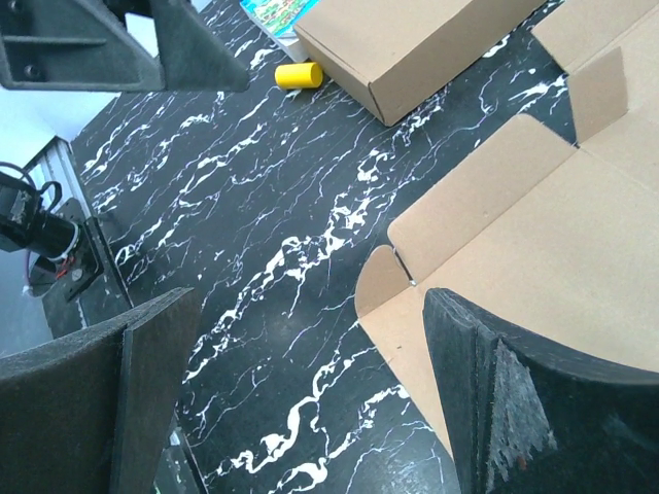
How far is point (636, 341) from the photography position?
0.904 feet

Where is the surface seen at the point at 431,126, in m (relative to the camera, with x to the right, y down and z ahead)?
(0.108, -0.132, 0.428)

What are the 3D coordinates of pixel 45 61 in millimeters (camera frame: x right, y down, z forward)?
(-151, -101, 213)

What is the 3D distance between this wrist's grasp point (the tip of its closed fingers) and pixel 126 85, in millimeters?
153

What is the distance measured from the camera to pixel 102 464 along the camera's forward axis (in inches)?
3.38

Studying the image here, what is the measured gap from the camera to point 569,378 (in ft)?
0.211

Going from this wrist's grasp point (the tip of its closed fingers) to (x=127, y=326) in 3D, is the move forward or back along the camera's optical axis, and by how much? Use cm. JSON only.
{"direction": "back", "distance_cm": 4.9}

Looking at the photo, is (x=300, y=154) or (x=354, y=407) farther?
(x=300, y=154)

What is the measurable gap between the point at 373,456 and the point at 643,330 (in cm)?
21.6

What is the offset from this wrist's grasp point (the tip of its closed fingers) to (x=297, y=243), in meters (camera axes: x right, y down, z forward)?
(-0.028, -0.025, 0.290)

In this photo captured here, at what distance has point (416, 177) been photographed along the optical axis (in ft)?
1.345

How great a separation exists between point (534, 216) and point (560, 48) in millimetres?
176

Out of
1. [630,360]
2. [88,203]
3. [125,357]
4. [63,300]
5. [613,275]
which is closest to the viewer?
[125,357]

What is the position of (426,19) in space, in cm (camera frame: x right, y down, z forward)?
(9.8, -23.5, 40.7)

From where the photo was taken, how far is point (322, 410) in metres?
0.353

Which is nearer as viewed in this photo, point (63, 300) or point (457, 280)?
point (457, 280)

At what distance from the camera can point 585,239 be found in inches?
12.35

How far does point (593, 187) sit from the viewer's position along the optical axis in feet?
1.062

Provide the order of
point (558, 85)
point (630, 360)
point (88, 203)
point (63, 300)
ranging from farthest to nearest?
point (88, 203), point (63, 300), point (558, 85), point (630, 360)

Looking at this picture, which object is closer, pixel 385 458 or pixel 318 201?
pixel 385 458

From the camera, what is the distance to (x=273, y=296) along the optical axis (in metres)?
0.424

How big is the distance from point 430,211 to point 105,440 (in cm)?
31.1

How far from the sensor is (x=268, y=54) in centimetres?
61.2

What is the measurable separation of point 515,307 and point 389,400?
126mm

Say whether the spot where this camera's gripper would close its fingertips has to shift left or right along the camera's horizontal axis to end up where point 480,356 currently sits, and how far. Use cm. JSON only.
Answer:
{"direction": "right", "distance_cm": 4.5}

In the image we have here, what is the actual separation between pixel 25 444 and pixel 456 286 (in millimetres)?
321

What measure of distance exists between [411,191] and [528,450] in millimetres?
346
